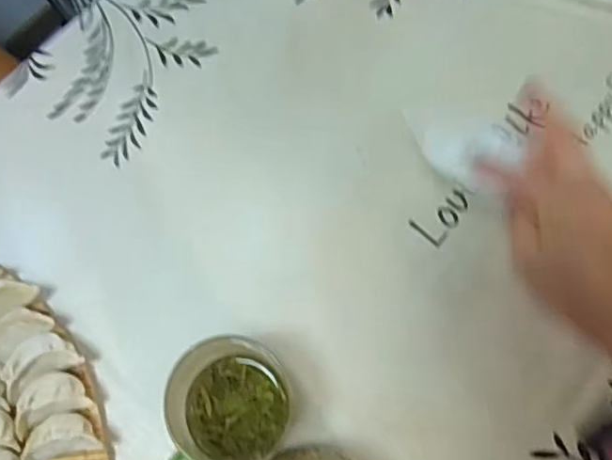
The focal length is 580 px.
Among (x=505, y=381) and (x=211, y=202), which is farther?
(x=211, y=202)

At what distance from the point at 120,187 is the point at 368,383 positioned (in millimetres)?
246

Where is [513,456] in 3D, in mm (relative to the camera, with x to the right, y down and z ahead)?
(135, 148, 406)

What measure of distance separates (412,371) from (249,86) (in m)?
0.267

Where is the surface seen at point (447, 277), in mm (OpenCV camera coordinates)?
(104, 34, 445)

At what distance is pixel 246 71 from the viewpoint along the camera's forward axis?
0.503 m

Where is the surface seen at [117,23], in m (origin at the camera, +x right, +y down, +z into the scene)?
(-0.177, -0.194, 0.517)

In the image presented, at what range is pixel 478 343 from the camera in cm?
42.8

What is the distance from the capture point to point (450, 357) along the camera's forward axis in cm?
42.6

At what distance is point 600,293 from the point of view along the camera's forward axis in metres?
0.344

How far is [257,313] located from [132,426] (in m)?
0.117

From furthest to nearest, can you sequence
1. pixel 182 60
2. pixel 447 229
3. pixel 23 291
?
pixel 182 60 > pixel 447 229 > pixel 23 291

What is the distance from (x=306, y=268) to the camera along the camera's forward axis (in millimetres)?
446

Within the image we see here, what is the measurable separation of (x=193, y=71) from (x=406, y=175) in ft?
0.680

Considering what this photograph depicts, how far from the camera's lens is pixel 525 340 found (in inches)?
16.76

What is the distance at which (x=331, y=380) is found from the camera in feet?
1.378

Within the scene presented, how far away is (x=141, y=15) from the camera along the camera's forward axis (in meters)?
0.521

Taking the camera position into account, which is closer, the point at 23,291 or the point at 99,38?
the point at 23,291

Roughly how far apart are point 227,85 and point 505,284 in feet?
0.908

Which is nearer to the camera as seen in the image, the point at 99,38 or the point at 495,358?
the point at 495,358

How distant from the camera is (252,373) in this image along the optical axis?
0.391 metres

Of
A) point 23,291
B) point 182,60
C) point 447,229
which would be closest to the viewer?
point 23,291

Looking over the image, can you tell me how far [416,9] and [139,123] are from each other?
275 mm
